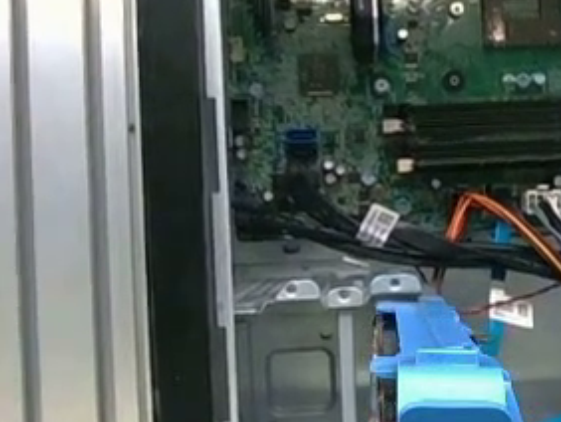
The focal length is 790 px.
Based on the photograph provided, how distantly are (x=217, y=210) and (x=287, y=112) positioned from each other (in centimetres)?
15.9

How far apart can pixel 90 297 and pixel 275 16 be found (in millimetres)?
182

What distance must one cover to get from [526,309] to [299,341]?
0.127 meters

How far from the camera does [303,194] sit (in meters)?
0.375

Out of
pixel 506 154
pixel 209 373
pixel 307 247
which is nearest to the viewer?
pixel 209 373

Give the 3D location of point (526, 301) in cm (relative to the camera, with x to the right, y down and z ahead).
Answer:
(11.7, 4.3, 36.6)

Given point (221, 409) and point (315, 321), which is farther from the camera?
point (315, 321)

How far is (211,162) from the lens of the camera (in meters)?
0.269

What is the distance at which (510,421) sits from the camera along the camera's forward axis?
0.117m

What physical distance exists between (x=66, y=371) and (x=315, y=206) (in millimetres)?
179

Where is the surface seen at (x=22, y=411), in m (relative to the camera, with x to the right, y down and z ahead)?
(-0.138, 0.108, 0.452)

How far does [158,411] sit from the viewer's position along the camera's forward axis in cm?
26.5

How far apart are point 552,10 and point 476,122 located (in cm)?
7.4

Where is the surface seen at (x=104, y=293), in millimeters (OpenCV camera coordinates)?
(-94, 45, 448)

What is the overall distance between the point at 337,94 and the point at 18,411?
0.243 metres

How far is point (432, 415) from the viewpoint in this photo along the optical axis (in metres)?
0.118

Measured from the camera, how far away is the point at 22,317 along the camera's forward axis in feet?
1.483

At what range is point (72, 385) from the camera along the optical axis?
0.449 metres

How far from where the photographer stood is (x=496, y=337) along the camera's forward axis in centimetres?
35.7

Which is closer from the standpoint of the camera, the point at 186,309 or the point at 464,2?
the point at 186,309

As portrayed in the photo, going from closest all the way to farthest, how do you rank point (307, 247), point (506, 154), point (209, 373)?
1. point (209, 373)
2. point (506, 154)
3. point (307, 247)

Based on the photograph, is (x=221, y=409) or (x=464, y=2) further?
(x=464, y=2)

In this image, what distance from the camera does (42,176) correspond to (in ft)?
1.481
